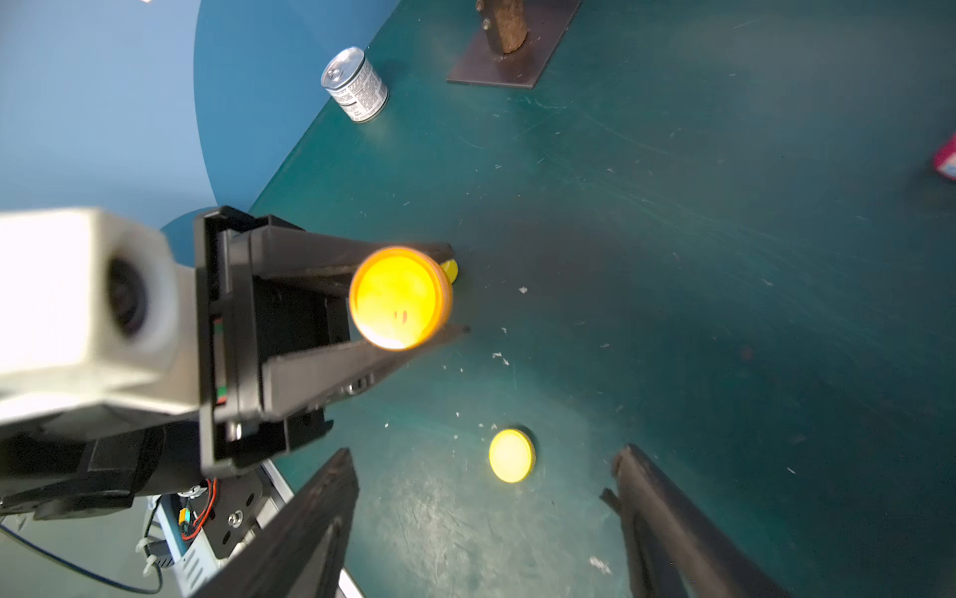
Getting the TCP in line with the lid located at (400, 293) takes 0.028 meters to the left and 0.033 meters up.
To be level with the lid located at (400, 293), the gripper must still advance 0.038 meters.
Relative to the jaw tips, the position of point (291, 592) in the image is lower.
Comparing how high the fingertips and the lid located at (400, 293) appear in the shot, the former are lower.
